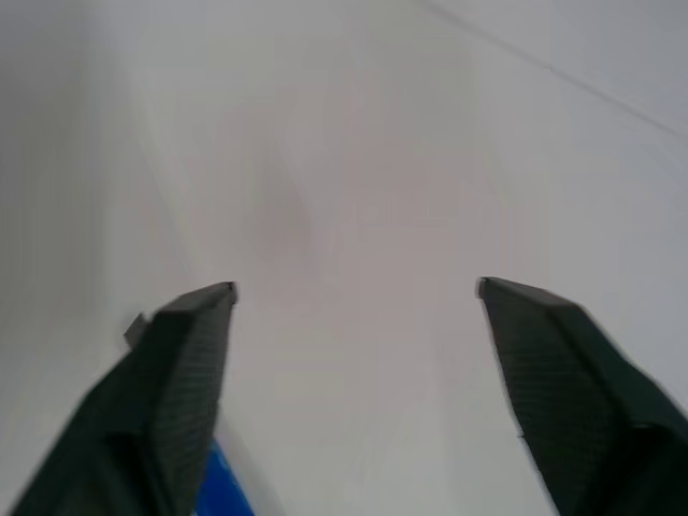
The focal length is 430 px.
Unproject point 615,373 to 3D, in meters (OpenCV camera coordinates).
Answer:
(0.041, 0.017, 0.062)

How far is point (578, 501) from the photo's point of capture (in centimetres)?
6.5

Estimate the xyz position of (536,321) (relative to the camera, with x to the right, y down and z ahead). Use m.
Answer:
(0.036, 0.012, 0.076)

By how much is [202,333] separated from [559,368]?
0.201 feet

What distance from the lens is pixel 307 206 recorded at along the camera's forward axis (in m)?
0.19

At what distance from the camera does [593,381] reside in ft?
0.20

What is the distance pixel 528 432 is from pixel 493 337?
23mm

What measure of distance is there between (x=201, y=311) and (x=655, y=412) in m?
0.07

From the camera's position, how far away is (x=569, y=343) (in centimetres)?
6.8

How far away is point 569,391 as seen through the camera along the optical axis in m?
0.07

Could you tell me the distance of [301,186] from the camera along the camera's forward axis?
0.20m

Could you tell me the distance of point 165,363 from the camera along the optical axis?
6.4 cm

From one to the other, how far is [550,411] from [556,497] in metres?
0.01

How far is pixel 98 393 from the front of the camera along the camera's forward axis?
6.2cm

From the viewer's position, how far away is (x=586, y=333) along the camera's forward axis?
0.07 m

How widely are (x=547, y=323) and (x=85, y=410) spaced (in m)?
0.07

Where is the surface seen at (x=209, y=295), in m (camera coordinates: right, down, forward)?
(-0.028, 0.008, 0.092)
